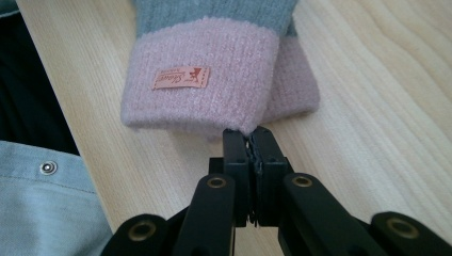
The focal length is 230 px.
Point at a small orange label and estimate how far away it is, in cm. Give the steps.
Pixel: (182, 77)
Endpoints: (180, 67), (181, 87)
Size in pixels = sqrt((181 - 180)**2 + (87 - 67)**2) = 20 px
True size ~ 1.1 cm
Depth = focal length * true size / size in pixels = 230 * 1.1 / 20 = 12.7 cm
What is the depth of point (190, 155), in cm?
15.5
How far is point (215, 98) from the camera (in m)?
0.108
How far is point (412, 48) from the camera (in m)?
0.156
